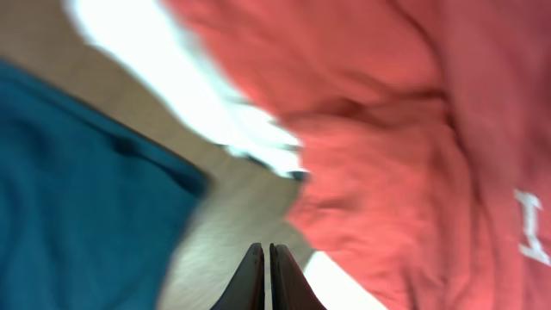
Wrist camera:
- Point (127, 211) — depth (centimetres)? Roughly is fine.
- 24 centimetres
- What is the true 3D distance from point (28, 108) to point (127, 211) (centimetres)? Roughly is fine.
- 14 centimetres
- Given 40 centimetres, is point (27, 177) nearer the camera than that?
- yes
